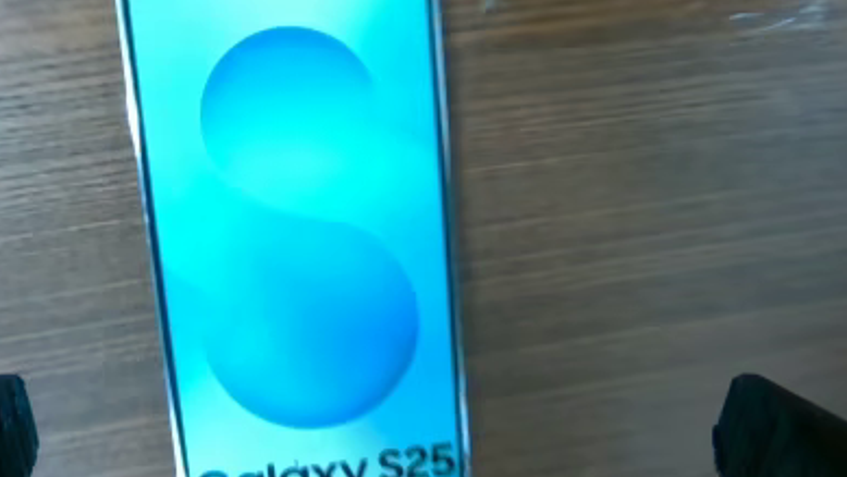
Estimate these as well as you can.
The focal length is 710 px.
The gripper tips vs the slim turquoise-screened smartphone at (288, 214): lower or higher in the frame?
lower
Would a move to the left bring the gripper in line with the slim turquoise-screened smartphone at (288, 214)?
yes
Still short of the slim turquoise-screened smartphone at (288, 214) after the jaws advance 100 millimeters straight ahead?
no
